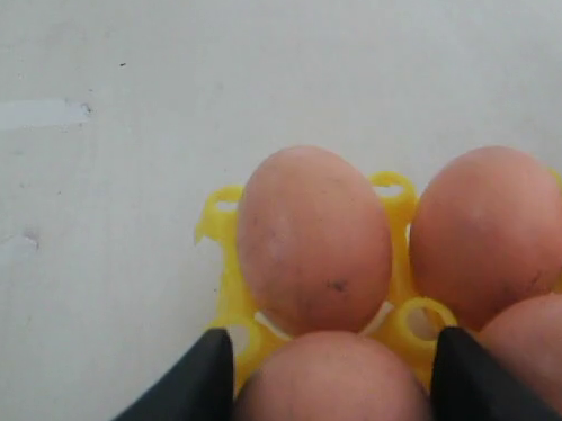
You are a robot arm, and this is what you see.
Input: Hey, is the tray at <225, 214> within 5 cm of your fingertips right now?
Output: nope
